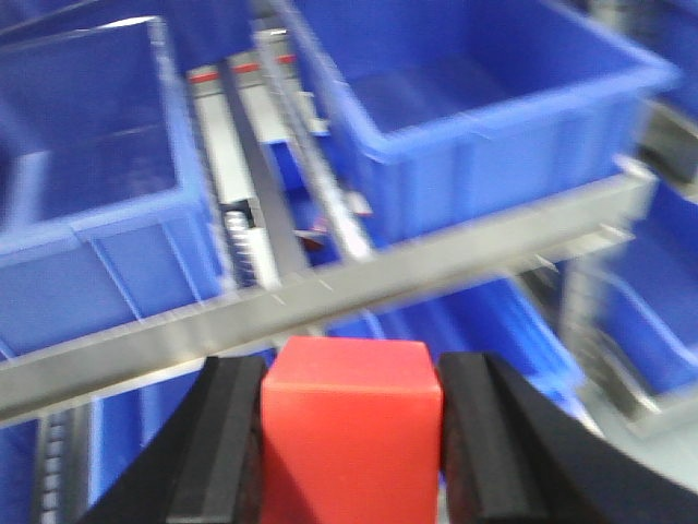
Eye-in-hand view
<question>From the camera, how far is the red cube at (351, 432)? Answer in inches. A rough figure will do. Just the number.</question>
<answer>4</answer>
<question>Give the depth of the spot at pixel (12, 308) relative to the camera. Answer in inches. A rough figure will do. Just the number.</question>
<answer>22</answer>
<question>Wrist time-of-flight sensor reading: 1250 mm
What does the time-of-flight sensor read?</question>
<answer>1250 mm</answer>
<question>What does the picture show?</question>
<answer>A dark gripper and a red block-shaped object are in front of blue plastic bins on a metal frame.</answer>
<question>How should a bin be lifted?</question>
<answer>Hold it level by opposite sides.</answer>
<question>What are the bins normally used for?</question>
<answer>Storing and sorting items.</answer>
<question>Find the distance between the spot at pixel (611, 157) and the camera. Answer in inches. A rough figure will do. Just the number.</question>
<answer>27</answer>
